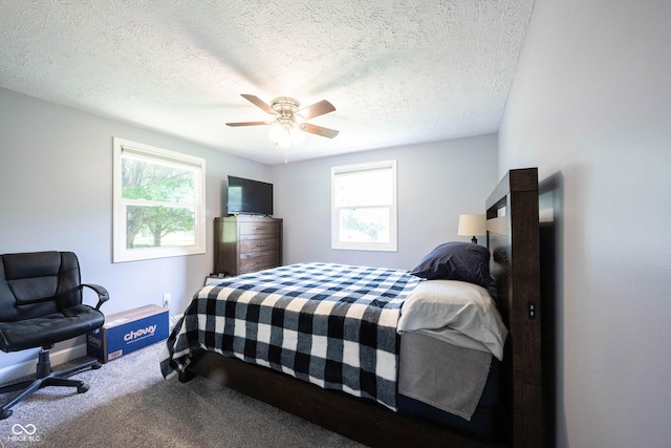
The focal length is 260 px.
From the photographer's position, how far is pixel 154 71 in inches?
75.1

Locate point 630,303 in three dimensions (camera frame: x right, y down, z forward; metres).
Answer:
(0.68, 0.18, 0.60)

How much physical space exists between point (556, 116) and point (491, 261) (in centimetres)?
123

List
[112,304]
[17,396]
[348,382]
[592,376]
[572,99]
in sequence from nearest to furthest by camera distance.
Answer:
[592,376]
[572,99]
[348,382]
[17,396]
[112,304]

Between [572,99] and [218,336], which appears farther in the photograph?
[218,336]

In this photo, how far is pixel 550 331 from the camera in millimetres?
1127

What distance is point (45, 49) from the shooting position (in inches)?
65.9

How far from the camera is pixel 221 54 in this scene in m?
1.71

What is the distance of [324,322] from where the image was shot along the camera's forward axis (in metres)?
1.53

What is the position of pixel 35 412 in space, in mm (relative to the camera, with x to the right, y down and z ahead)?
(-1971, 1238, 1693)

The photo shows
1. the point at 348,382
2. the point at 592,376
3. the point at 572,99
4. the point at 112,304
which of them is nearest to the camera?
the point at 592,376

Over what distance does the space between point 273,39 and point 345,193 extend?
2715 mm

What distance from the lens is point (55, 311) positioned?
7.20ft

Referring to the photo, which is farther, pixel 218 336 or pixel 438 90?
pixel 438 90

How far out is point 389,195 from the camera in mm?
3824

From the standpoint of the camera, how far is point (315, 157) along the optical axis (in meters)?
4.29

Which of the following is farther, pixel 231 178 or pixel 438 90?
pixel 231 178

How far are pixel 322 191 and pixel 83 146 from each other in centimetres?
287

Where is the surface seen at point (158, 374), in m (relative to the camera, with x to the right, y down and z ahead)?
(-1.49, 1.27, 2.18)

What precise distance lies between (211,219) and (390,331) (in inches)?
129

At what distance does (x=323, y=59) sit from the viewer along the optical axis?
1.78m

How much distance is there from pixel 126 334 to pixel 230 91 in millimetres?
2477

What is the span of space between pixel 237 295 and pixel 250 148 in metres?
2.55
